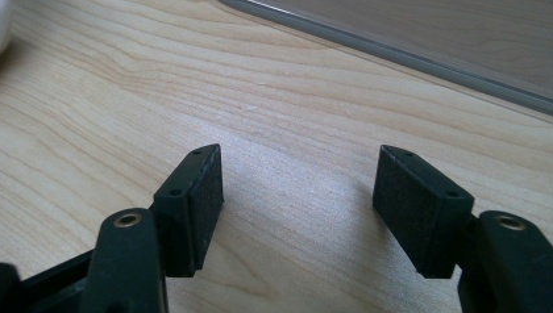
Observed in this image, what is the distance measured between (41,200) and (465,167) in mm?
164

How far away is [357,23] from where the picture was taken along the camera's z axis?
154 mm

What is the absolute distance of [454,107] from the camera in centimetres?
12.8

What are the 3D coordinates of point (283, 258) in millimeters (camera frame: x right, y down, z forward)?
(2, 34, 96)

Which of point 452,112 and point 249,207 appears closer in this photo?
point 249,207

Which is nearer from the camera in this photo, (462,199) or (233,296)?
(462,199)

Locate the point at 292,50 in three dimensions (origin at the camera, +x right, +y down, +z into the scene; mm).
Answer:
(8, -54, 146)

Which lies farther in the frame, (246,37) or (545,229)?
(246,37)

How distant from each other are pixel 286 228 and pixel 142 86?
95mm

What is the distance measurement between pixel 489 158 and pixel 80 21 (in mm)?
214

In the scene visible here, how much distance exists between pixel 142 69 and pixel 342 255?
0.408 ft

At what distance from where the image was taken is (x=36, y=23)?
0.157 meters

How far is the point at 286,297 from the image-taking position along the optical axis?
0.297 ft

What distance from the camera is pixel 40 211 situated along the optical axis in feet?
0.342

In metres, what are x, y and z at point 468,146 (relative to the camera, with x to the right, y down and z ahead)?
(0.080, -0.004, 0.118)

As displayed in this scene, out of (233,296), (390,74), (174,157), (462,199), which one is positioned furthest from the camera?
(390,74)

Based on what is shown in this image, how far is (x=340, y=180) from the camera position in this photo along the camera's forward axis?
111mm

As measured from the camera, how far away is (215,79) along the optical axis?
13.6 cm

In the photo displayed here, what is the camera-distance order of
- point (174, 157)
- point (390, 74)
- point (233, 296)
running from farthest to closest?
point (390, 74) → point (174, 157) → point (233, 296)

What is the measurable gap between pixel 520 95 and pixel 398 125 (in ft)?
0.201

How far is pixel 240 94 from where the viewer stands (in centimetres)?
13.2

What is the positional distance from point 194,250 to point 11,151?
0.107 metres

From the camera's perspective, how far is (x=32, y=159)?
11.5 cm
